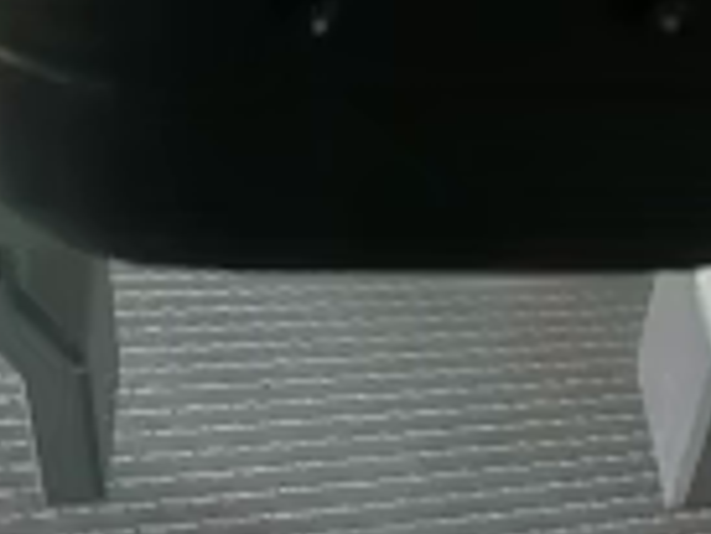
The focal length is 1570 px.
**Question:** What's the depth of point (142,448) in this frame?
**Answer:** 0.665 meters

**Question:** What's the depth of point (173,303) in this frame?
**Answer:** 0.760 meters

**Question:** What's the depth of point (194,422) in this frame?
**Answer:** 0.691 meters

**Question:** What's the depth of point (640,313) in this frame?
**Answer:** 0.895 meters

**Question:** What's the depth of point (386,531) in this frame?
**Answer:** 0.671 meters

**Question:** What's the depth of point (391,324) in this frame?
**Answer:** 0.806 meters

